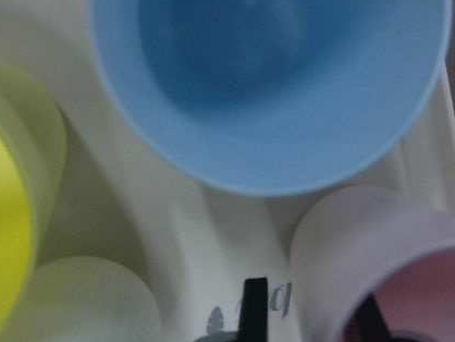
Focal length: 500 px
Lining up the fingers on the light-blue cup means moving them 0.012m left and 0.096m up.
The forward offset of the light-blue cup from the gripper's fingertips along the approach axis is 0.032m.
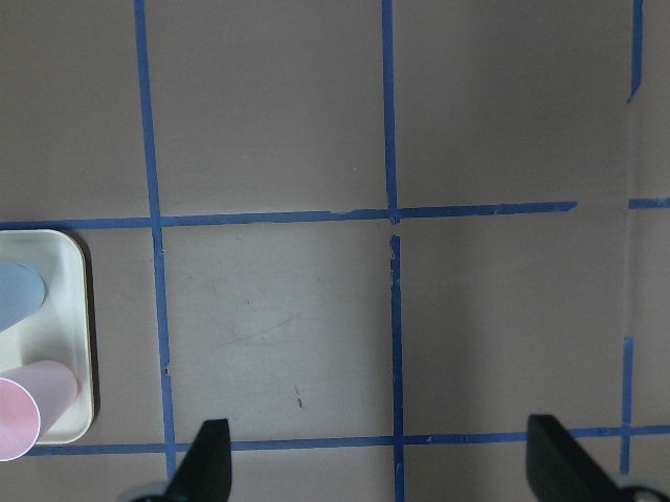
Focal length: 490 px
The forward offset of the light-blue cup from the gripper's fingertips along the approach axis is 0.297m.
